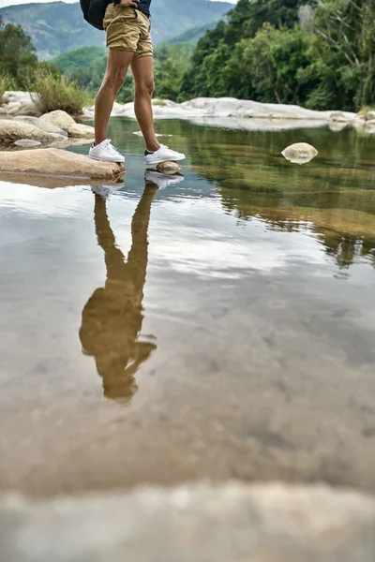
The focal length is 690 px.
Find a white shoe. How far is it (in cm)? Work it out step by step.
Position in the image: (162, 155)
Endpoints: (144, 157), (184, 155)
Size in pixels = sqrt((184 - 144)^2 + (157 - 155)^2) = 40 px
Actual size ≈ 27.2 cm
Distance = focal length * actual size / size in pixels = 690 * 27.2 / 40 = 469.2 cm
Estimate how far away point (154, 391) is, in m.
2.523
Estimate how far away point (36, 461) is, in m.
2.376
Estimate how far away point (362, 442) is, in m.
2.434
